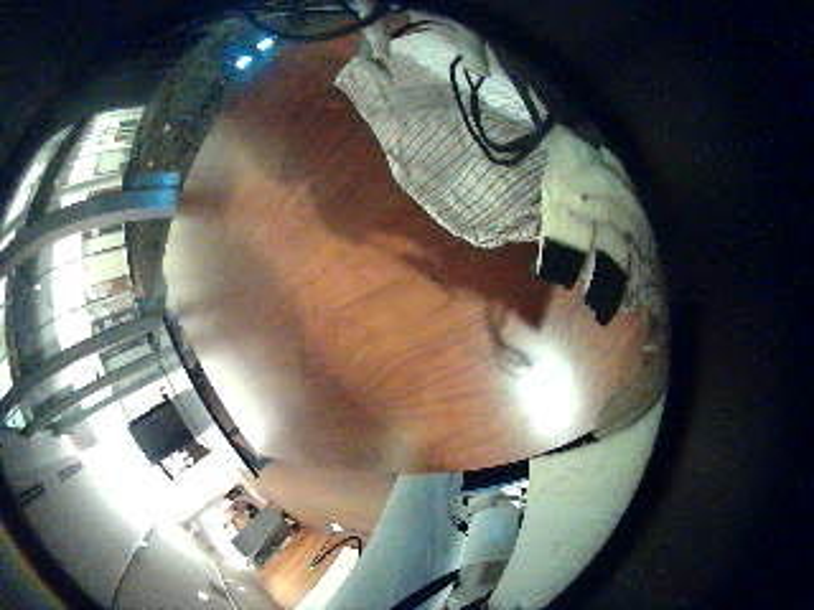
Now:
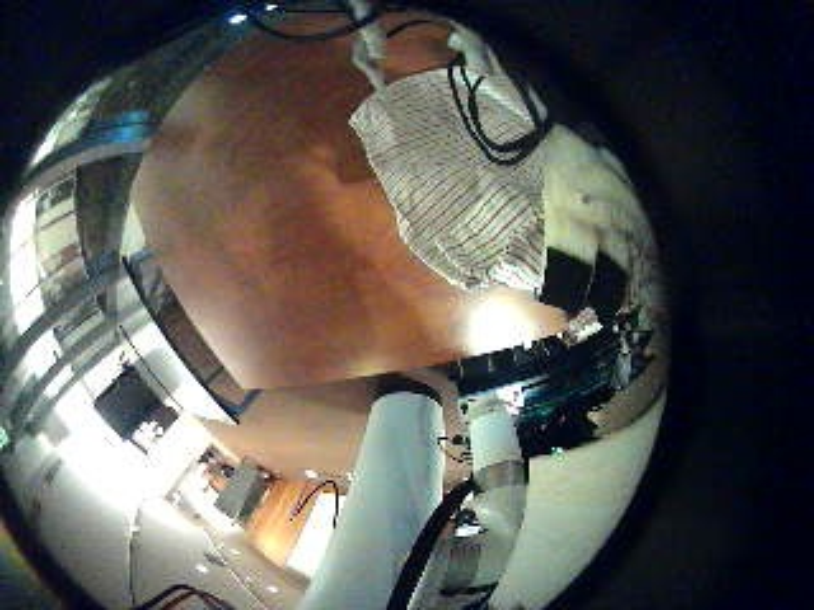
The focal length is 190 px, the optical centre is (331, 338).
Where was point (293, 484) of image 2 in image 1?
[317, 534]
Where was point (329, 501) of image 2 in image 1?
[350, 557]
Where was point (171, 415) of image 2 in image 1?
[202, 451]
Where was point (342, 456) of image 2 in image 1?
[367, 514]
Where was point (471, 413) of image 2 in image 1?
[473, 506]
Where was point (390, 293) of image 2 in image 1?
[362, 409]
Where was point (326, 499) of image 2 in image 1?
[348, 554]
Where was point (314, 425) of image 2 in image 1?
[342, 481]
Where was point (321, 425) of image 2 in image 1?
[349, 482]
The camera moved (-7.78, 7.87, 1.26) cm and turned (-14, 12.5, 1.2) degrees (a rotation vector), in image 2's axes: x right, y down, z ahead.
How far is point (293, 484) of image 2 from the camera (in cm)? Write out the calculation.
Same point in image 1: (317, 534)
Lens distortion: too large to triangulate
Estimated depth ≈ 405.9 cm
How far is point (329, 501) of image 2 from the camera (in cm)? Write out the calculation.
Same point in image 1: (350, 557)
Lens distortion: too large to triangulate
Estimated depth ≈ 318.8 cm
